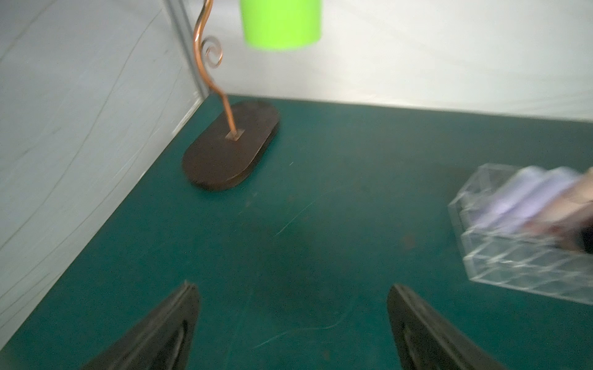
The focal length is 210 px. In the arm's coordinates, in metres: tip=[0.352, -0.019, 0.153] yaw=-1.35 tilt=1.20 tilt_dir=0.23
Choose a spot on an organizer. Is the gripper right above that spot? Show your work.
Organizer: pixel (511, 266)
Spot straight below the gripper: (297, 339)
Error right in the image ≈ 0.236 m
Error up in the image ≈ 0.060 m
Image right, in the arm's axes = (cos(yaw), sin(yaw)) = (cos(-1.35), sin(-1.35)) = (0.219, -0.976)
Image up, in the arm's axes = (-sin(yaw), cos(yaw)) = (0.976, 0.219)
Move = error right * image right + error up * image up = 0.236 * (0.219, -0.976) + 0.060 * (0.976, 0.219) = (0.110, -0.217) m
Goal = tip + move = (0.352, -0.019) + (0.110, -0.217) = (0.462, -0.236) m
Length of the move = sqrt(0.110^2 + (-0.217)^2) = 0.243 m
Lined up (within 0.02 m)? 0.243 >= 0.02, so no
